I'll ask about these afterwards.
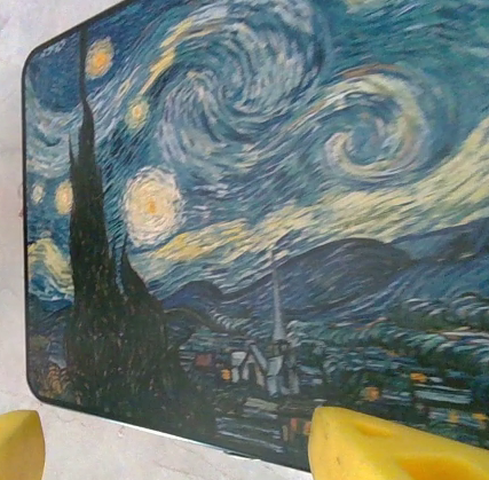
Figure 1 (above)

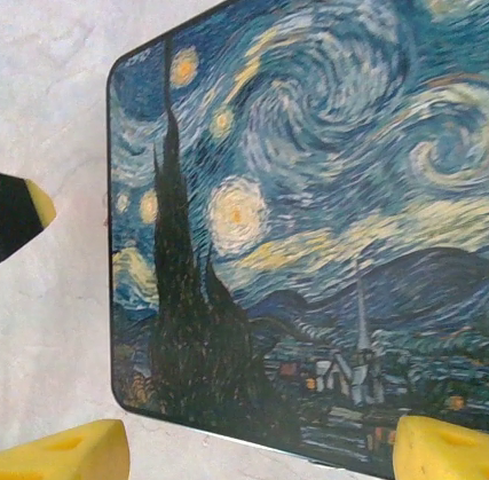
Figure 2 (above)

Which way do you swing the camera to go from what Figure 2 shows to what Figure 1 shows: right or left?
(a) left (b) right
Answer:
b
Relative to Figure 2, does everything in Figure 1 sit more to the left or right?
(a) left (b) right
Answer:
a
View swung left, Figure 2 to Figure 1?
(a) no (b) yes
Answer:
a
